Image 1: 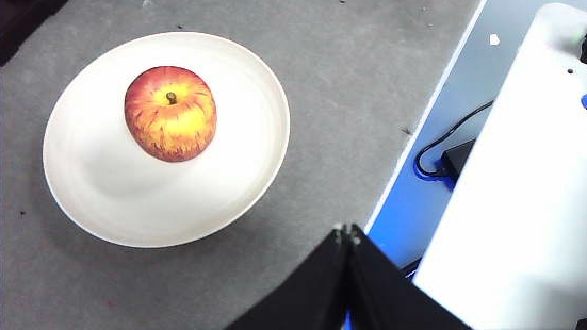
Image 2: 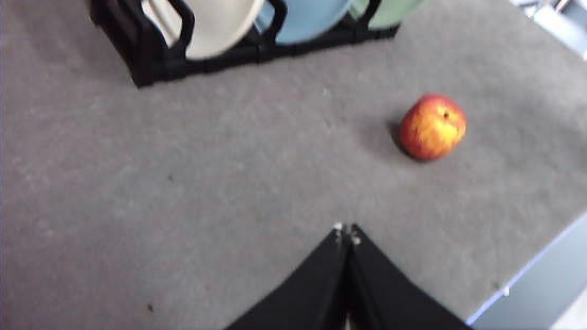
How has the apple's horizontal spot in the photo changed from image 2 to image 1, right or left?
left
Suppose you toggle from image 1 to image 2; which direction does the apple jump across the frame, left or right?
right
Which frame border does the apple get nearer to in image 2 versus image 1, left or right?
right
